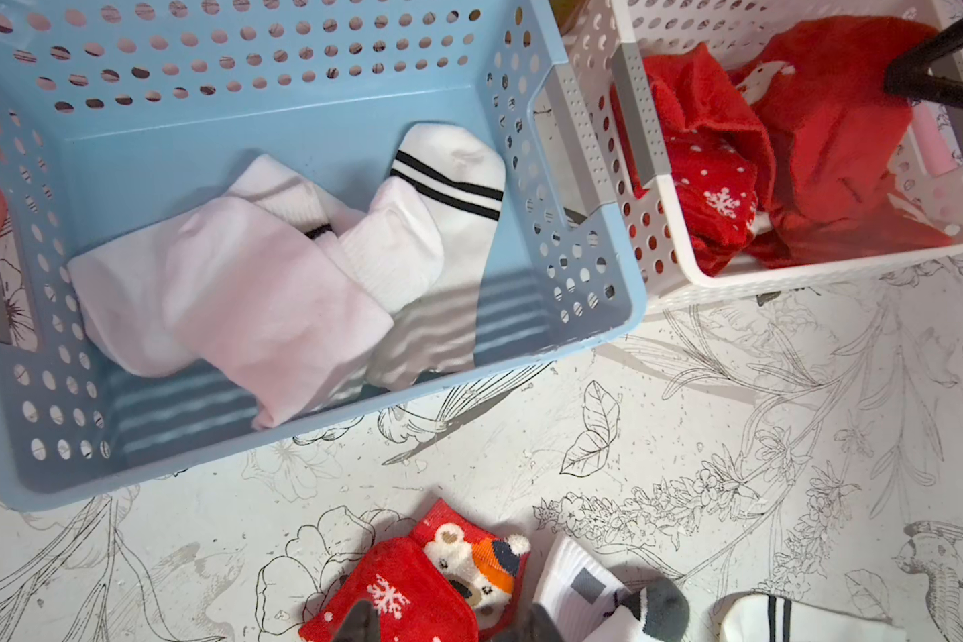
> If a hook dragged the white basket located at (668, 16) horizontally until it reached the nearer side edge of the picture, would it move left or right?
right
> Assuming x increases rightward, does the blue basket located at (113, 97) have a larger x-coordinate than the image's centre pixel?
no
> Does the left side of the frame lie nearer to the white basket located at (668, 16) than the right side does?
no
